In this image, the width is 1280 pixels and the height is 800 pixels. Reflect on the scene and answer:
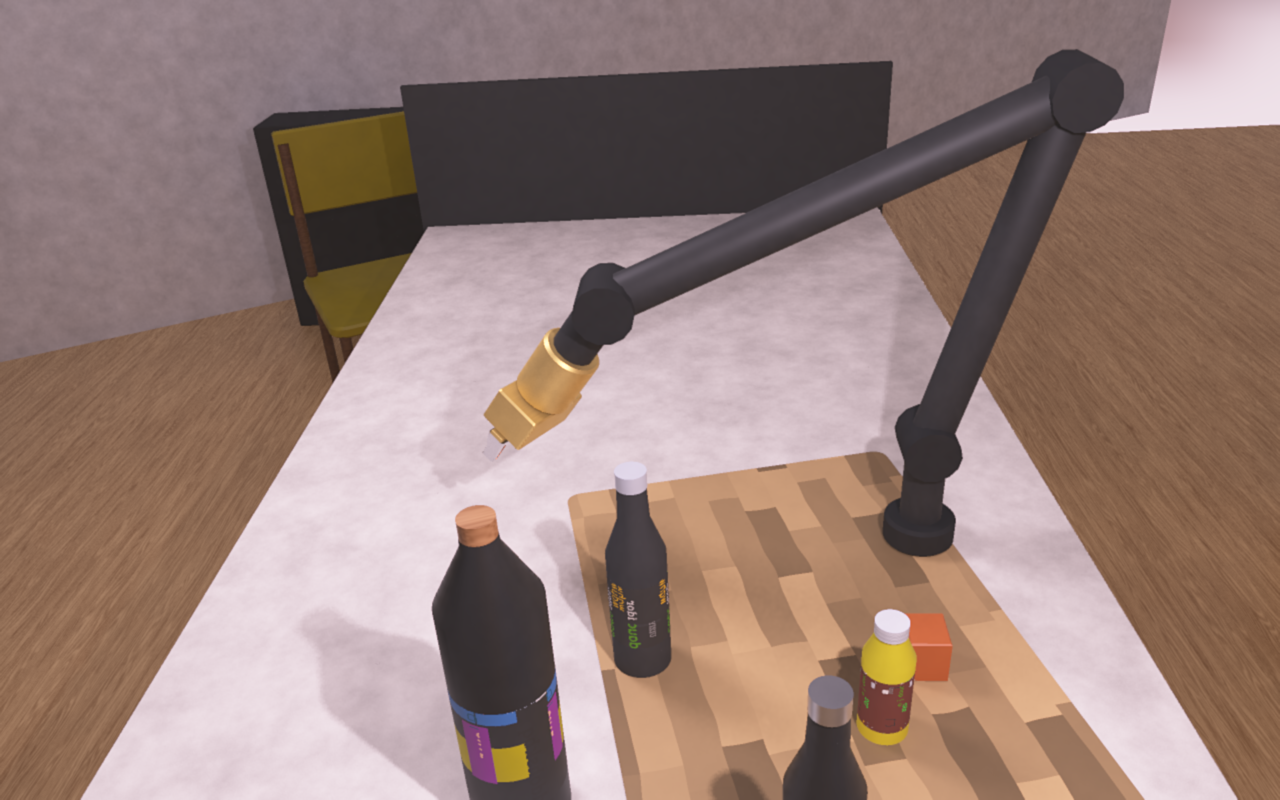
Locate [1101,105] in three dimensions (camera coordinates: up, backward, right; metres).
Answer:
(0.264, -0.882, 0.414)

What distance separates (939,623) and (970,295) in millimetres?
332

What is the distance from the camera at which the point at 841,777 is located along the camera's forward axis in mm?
674

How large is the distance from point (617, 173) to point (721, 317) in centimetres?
60.2

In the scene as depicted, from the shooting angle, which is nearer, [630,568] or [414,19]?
[630,568]

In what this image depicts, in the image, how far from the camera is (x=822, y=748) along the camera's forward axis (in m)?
0.67

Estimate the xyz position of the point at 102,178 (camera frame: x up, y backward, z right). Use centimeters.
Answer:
(74.2, -329.3, -180.1)

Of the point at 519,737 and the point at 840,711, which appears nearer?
the point at 840,711

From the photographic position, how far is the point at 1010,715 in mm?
927

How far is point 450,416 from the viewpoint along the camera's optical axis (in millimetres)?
1482

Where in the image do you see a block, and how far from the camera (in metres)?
(930, 646), 0.946 metres

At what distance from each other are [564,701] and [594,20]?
11.041 feet

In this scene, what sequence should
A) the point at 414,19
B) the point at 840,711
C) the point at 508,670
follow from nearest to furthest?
the point at 840,711
the point at 508,670
the point at 414,19

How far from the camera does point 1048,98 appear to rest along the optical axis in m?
0.89

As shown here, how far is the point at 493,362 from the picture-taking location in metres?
1.63

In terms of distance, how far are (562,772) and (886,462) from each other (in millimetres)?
662

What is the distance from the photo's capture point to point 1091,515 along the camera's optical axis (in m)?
2.33

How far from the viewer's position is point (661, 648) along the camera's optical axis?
3.227 feet
